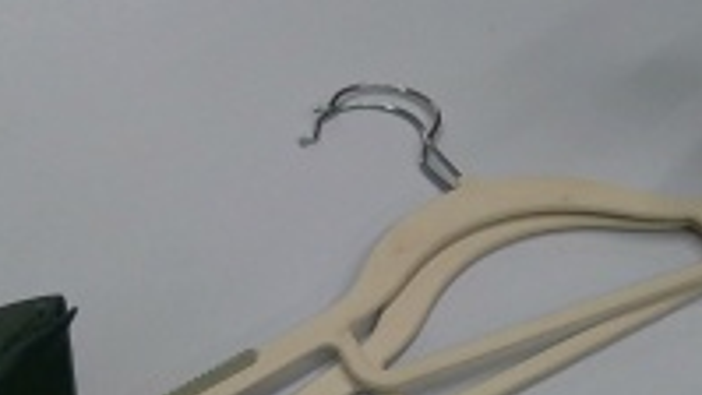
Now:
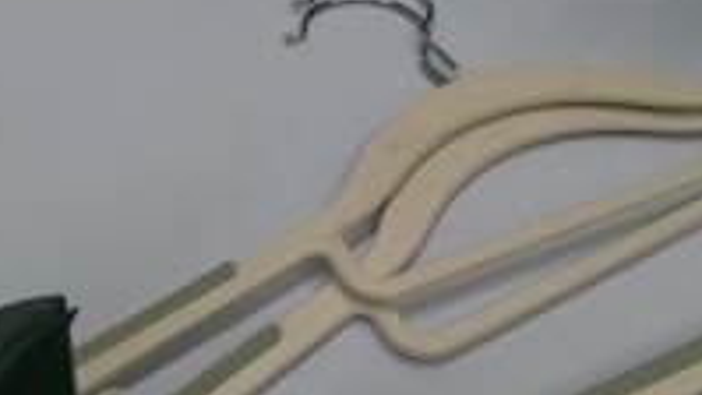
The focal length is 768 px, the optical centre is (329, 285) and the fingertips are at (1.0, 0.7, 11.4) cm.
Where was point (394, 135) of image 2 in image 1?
[399, 238]
